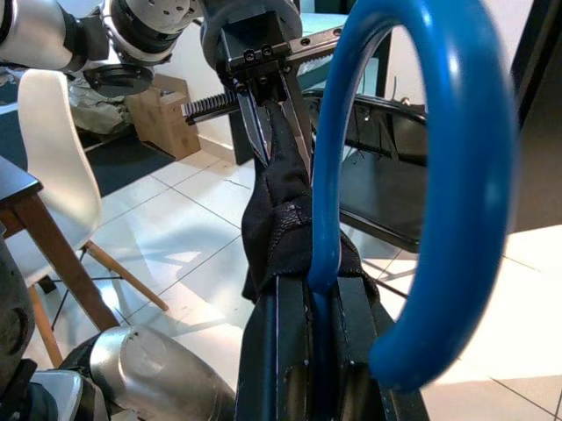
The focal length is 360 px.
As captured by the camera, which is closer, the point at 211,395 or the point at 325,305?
the point at 325,305

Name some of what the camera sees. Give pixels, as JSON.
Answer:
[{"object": "hook", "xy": [438, 175]}]

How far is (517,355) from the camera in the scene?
0.957 m

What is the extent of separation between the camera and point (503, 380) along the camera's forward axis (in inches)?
35.99

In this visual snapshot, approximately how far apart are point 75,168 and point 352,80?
3.178ft

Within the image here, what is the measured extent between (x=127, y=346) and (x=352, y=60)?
1.303ft

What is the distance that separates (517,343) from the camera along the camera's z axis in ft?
3.218

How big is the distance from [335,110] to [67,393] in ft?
1.148

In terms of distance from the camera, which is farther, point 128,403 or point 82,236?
point 82,236

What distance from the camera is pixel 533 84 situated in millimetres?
864

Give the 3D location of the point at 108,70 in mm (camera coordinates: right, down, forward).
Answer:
(-158, -123, 322)

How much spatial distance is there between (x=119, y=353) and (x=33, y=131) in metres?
0.804

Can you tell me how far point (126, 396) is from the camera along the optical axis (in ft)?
1.167

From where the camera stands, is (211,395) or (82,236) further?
(82,236)

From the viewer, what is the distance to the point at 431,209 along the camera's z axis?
0.062 m

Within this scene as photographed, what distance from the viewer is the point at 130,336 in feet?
1.268

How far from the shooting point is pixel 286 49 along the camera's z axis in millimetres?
191

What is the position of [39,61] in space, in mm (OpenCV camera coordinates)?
(-203, -120, 295)
